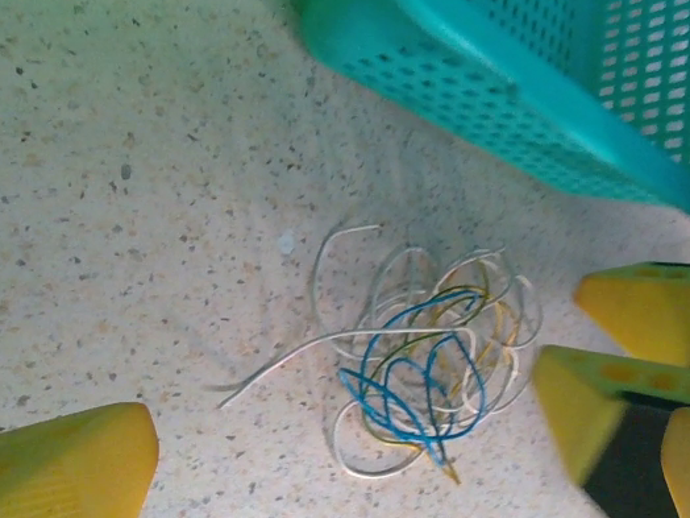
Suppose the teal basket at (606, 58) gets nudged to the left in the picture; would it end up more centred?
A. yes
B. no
A. yes
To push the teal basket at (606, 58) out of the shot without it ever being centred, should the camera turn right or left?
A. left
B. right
A. left
